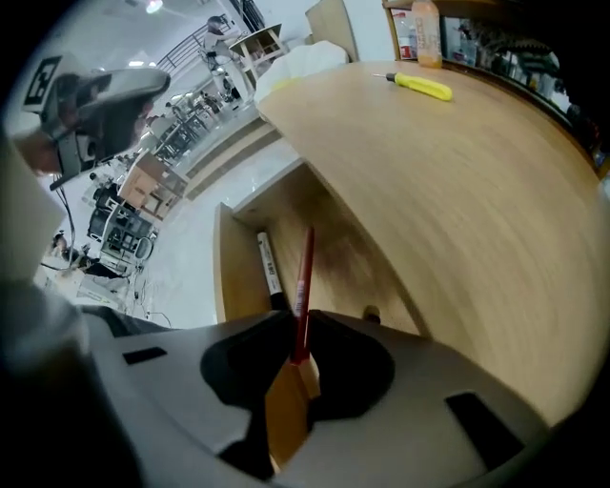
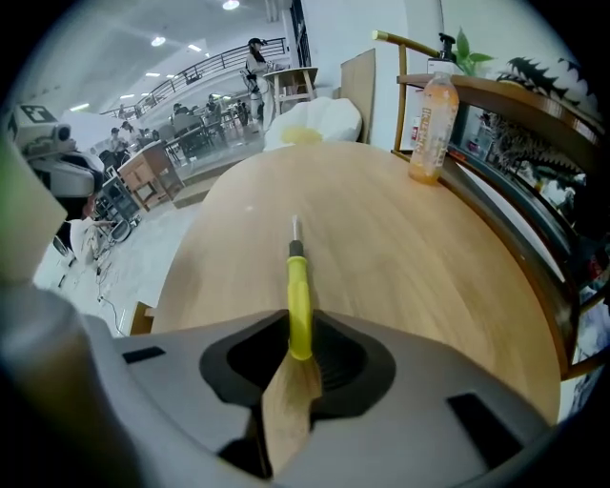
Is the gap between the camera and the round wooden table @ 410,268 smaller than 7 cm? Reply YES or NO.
NO.
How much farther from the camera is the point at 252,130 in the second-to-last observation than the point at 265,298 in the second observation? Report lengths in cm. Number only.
112.0
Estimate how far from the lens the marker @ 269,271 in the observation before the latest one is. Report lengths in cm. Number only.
19.7
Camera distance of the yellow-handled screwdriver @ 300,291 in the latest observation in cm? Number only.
11.9
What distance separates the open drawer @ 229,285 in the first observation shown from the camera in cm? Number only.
13.9
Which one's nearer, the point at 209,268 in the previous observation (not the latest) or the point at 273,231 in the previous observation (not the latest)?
point at 273,231 in the previous observation (not the latest)
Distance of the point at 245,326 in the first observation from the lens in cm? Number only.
7.2
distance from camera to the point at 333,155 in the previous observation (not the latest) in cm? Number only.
9.2
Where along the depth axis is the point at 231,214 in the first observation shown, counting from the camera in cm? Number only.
19.8
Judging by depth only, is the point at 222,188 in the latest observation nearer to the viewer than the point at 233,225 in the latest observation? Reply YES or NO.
NO.
